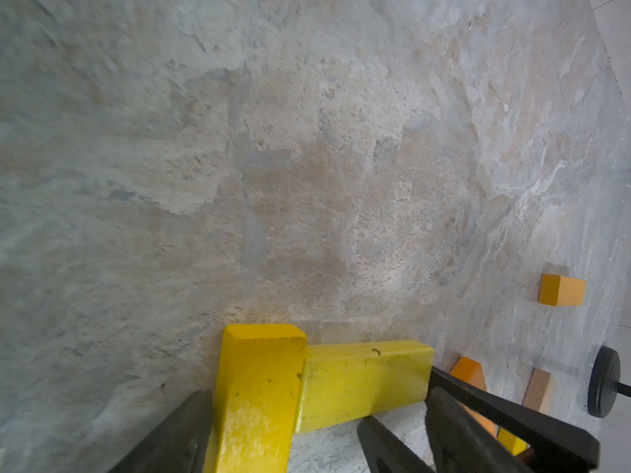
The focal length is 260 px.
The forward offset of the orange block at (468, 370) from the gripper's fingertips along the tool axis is 6.5 cm.
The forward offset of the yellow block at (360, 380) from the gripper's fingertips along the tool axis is 1.3 cm.
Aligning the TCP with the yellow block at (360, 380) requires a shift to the right.
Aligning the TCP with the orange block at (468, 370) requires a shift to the right.
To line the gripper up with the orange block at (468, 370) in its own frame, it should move 10.3 cm right and 6.5 cm down.
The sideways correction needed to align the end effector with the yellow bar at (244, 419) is 2.4 cm left.
